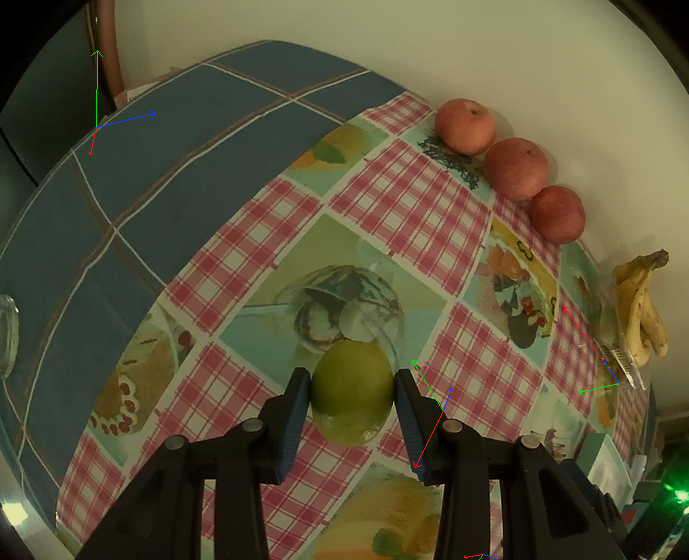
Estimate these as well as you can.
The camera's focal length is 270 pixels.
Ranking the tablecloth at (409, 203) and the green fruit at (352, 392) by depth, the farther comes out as the tablecloth.
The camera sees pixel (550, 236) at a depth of 25.1 centimeters.
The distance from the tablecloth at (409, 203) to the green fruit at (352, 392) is 17.0 centimeters.
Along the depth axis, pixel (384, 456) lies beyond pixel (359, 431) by 4.3 centimeters.
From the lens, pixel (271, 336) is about 15.9 centimeters away.
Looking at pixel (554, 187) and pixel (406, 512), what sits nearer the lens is pixel (406, 512).
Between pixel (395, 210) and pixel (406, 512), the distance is 23.5 centimeters.
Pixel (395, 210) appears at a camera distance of 21.2 centimeters.
